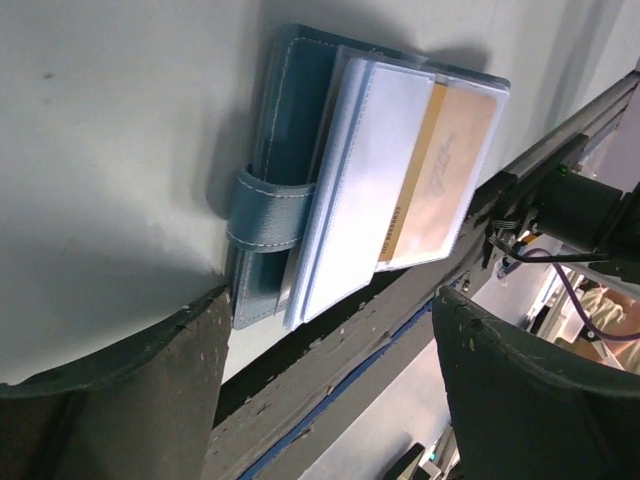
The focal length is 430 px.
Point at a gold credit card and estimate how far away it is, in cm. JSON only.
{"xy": [463, 109], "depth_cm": 19.6}
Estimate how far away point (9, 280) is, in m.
0.095
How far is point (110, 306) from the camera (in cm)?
11.8
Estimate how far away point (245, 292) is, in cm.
15.0
